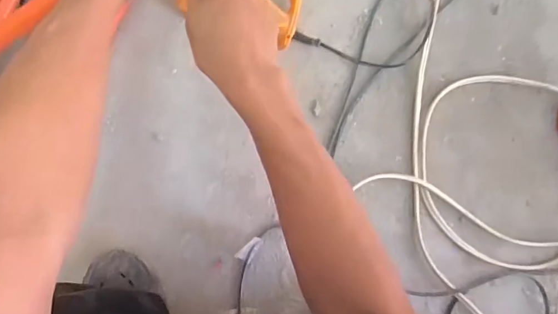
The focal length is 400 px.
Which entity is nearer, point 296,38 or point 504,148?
point 296,38

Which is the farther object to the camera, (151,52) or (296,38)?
(296,38)

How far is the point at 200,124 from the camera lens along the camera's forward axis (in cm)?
62.3

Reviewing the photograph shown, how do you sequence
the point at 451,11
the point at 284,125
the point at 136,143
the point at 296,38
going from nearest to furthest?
the point at 284,125, the point at 136,143, the point at 296,38, the point at 451,11

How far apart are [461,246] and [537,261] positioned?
0.504ft

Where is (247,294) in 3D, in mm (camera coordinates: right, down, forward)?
(-54, 224, 635)

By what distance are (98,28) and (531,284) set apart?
0.822 meters

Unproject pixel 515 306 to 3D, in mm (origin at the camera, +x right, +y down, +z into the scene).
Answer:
(414, 267, 757)

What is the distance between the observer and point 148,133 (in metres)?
0.598

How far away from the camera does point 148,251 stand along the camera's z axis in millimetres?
594

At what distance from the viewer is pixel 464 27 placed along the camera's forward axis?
0.752 meters

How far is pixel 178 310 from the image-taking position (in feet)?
2.022

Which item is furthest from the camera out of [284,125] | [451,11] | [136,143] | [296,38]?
[451,11]

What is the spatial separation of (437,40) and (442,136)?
0.167 metres

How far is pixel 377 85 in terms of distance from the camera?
712mm

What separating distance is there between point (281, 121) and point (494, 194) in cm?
57.7

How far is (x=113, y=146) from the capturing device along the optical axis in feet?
1.894

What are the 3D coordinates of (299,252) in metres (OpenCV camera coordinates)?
(0.016, 0.082, 0.343)

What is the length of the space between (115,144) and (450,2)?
62.2cm

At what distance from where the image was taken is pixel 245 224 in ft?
2.080

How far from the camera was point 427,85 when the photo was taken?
72.5 centimetres

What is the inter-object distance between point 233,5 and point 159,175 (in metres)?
0.336

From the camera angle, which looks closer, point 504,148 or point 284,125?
point 284,125
